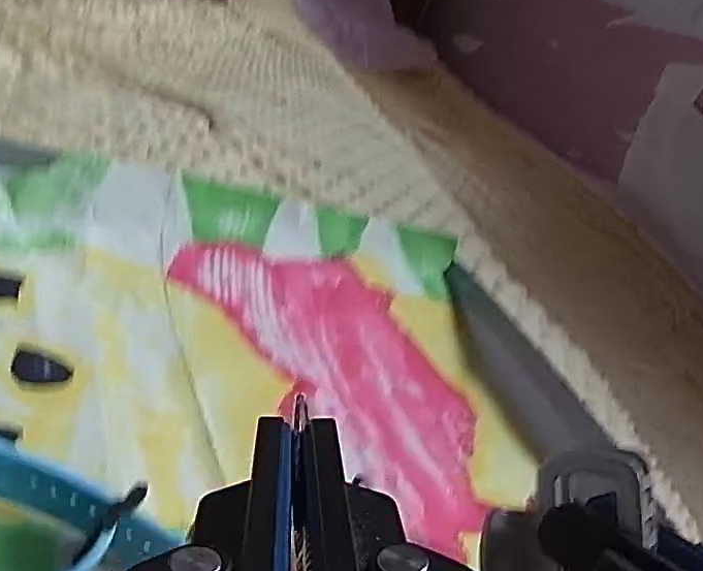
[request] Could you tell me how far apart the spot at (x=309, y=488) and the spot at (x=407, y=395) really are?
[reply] Approximately 0.21 meters.
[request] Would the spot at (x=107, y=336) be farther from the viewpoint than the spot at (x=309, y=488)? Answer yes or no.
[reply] Yes
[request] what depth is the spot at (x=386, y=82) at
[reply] Close to 1.29 meters.
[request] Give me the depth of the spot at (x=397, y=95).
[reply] About 1.24 meters from the camera.
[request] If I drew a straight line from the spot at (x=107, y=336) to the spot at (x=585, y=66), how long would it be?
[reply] About 1.31 meters apart.
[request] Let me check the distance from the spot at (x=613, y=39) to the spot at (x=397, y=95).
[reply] Roughly 0.50 meters in a straight line.
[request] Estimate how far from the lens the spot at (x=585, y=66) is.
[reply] The camera is 1.28 meters from the spot at (x=585, y=66).
